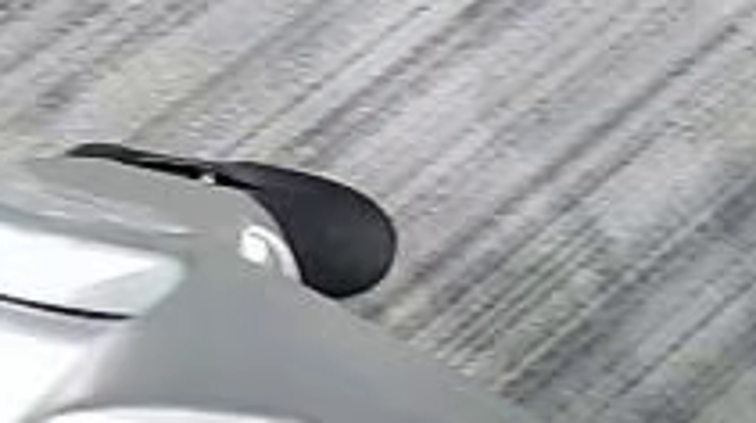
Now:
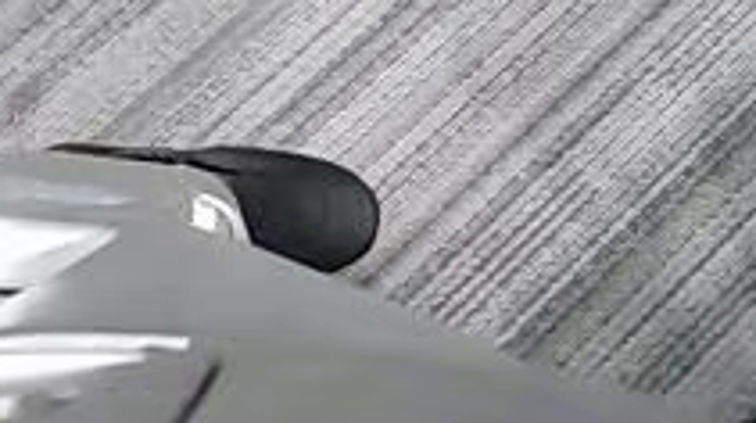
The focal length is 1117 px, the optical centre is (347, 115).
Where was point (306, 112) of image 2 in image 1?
[332, 136]
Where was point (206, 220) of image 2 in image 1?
[257, 252]
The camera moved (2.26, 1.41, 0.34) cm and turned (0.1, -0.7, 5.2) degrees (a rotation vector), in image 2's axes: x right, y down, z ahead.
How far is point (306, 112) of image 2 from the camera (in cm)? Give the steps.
Match in image 1: (332, 136)
Lens distortion: small
Corrected for the turn = (332, 136) rotated by (-0.1, 0.7, -5.2) degrees = (348, 139)
Shift in x = 348 − 306 = 42 px
Pixels from centre = 348 − 347 = 1 px
Depth = (focal length × move right − pixels from centre × move ahead) / shift = (1117 × 2.26 − 1 × 0.34) / 42 = (2524.42 − 0.34) / 42 = 2524.08 / 42 = 60.1 cm
